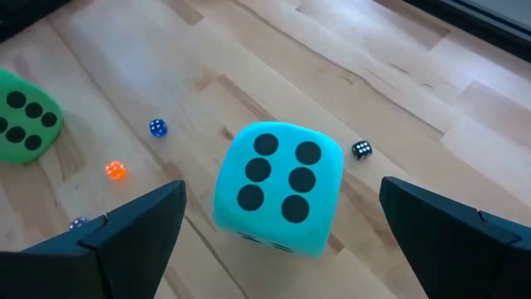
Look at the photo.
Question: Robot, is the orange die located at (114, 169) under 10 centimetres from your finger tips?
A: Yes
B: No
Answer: B

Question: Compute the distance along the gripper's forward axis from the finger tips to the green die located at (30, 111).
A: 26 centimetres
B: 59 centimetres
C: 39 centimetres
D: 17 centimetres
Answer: D

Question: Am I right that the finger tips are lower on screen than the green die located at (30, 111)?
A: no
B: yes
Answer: B

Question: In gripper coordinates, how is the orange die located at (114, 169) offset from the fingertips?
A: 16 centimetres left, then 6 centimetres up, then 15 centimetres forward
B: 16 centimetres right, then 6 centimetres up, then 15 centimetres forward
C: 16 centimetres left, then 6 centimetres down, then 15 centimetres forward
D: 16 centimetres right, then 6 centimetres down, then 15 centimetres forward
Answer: C

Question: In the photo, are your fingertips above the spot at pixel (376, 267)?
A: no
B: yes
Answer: B

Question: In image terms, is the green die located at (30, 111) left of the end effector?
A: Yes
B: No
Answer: A

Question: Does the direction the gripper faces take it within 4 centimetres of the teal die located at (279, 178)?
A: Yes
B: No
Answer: A

